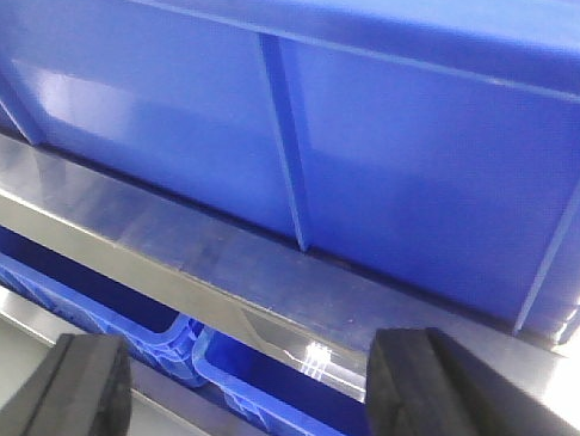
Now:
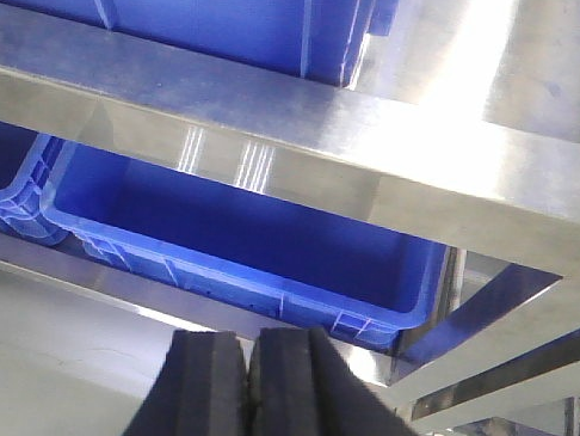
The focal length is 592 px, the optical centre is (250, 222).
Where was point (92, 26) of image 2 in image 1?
[287, 248]
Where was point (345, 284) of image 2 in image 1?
out of view
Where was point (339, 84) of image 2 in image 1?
[555, 341]
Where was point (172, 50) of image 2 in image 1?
[366, 284]
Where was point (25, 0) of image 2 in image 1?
[226, 212]
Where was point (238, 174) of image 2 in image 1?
hidden
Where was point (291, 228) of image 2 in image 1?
hidden
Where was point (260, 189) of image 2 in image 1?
hidden
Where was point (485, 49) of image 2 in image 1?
out of view
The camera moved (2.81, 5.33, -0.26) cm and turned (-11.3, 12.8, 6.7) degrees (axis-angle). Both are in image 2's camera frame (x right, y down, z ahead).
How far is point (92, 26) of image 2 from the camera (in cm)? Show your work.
Same point in image 1: (287, 248)
Lens distortion: small
With the camera's turn undone = (287, 248) rotated by (11.3, -12.8, -6.7) degrees = (149, 133)
Parallax in y = 133 - 26 = 107 px
Pixels from centre = 133 - 222 = -89 px
Depth = (focal length · move down - pixels from centre · move ahead) / parallax = (592 · 5.33 - (-89) · (-0.26)) / 107 = (3155.36 - 23.14) / 107 = 3132.22 / 107 = 29.3 cm
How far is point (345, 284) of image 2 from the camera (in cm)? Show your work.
Same point in image 1: out of view, so can't triangulate
Depth ≈ 75.3 cm
